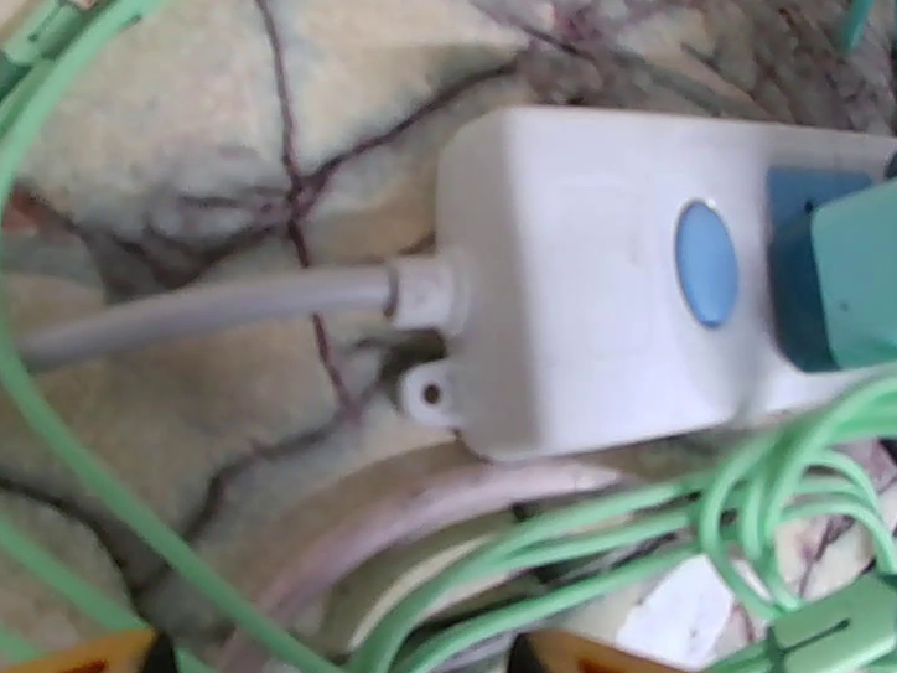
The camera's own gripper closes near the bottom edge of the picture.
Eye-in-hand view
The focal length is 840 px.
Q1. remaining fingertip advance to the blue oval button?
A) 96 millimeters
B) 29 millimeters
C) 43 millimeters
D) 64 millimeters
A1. C)

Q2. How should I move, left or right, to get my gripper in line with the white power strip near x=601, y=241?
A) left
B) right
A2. B)

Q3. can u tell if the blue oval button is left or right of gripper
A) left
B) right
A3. B)

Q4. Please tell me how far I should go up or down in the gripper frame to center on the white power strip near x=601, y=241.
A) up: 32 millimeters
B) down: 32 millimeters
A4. A)

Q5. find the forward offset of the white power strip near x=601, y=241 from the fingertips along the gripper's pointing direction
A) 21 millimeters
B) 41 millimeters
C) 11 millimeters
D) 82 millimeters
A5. B)

